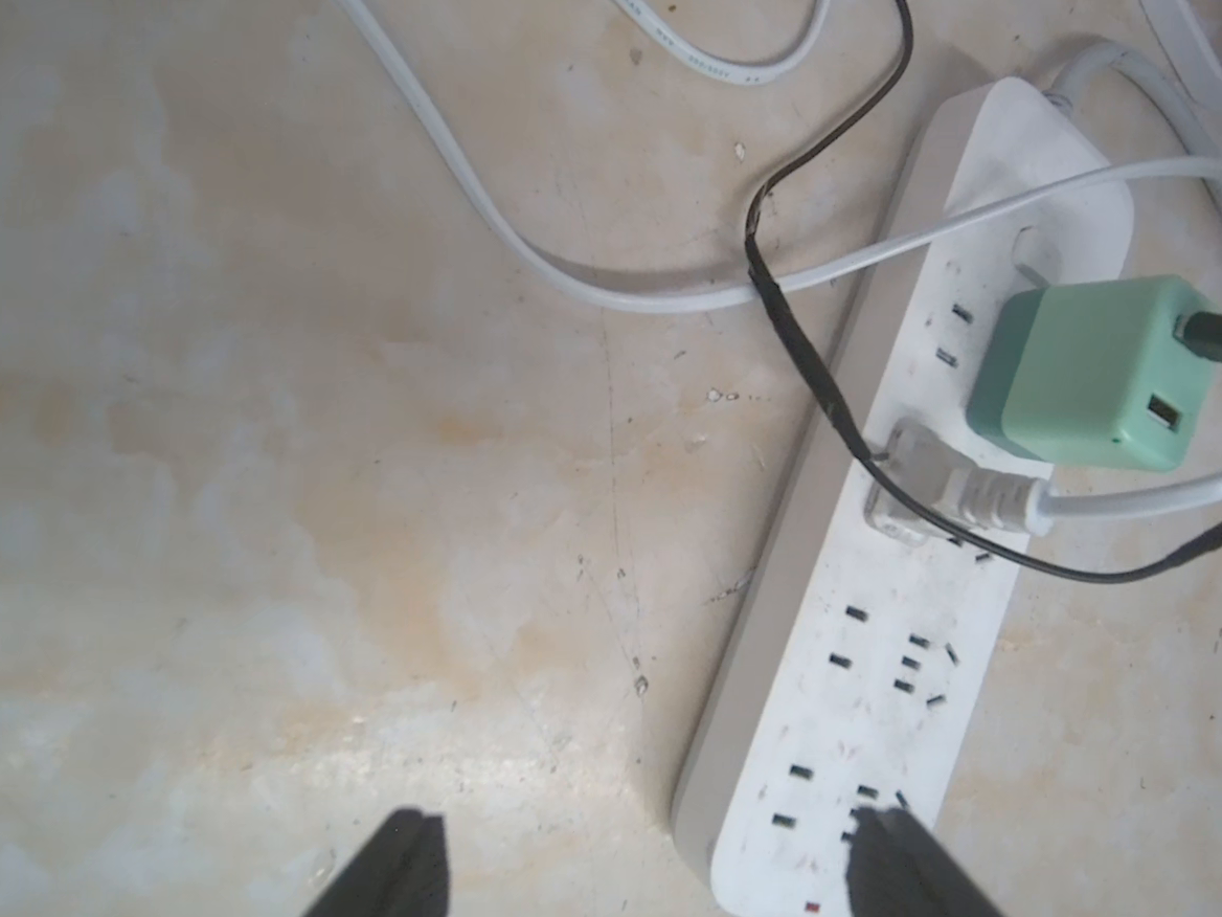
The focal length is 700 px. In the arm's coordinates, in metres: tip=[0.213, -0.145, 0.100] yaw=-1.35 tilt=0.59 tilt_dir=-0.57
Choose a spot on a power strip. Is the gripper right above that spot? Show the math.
Power strip: at (838, 712)
Spot straight below the gripper: (468, 605)
Error right in the picture ≈ 0.090 m
Error up in the picture ≈ -0.030 m
Picture right, in the arm's axes = (cos(yaw), sin(yaw)) = (cos(-1.35), sin(-1.35)) = (0.219, -0.976)
Picture up, in the arm's axes = (-sin(yaw), cos(yaw)) = (0.976, 0.219)
Move = error right × picture right + error up × picture up = 0.090 × (0.219, -0.976) + (-0.030) × (0.976, 0.219) = (-0.010, -0.094) m
Goal = tip + move = (0.213, -0.145) + (-0.010, -0.094) = (0.203, -0.239) m
Distance to move = √((-0.010)² + (-0.094)²) = 0.095 m
Lined up (within 0.02 m)? 0.095 ≥ 0.02, so no
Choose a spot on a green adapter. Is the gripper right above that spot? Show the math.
Green adapter: at (1089, 384)
Spot straight below the gripper: (468, 605)
Error right in the picture ≈ 0.132 m
Error up in the picture ≈ 0.050 m
Picture right, in the arm's axes = (cos(yaw), sin(yaw)) = (cos(-1.35), sin(-1.35)) = (0.219, -0.976)
Picture up, in the arm's axes = (-sin(yaw), cos(yaw)) = (0.976, 0.219)
Move = error right × picture right + error up × picture up = 0.132 × (0.219, -0.976) + 0.050 × (0.976, 0.219) = (0.078, -0.118) m
Goal = tip + move = (0.213, -0.145) + (0.078, -0.118) = (0.291, -0.263) m
Distance to move = √(0.078² + (-0.118)²) = 0.141 m
Lined up (within 0.02 m)? 0.141 ≥ 0.02, so no
